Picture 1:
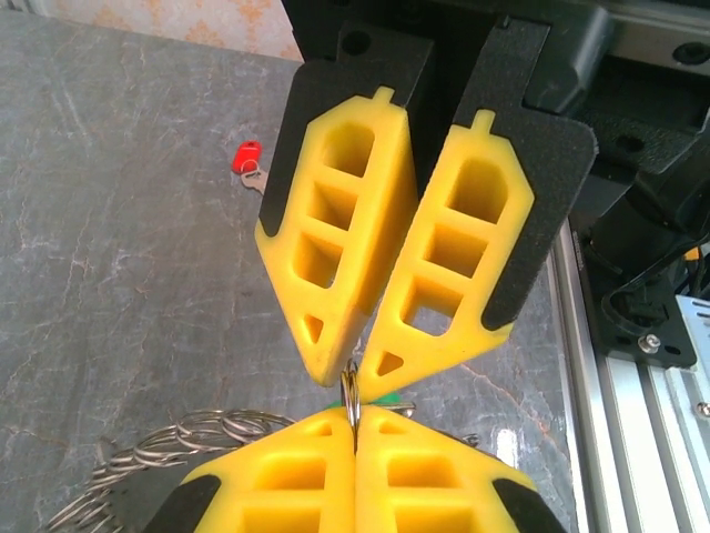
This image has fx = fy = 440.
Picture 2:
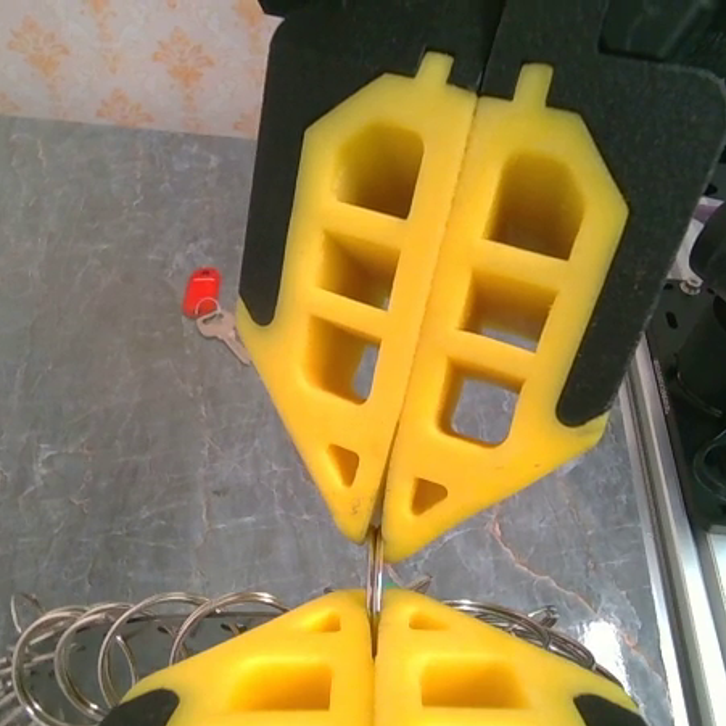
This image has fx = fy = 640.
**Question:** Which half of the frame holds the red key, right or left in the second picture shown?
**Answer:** left

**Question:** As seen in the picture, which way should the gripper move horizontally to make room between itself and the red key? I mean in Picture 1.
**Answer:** right

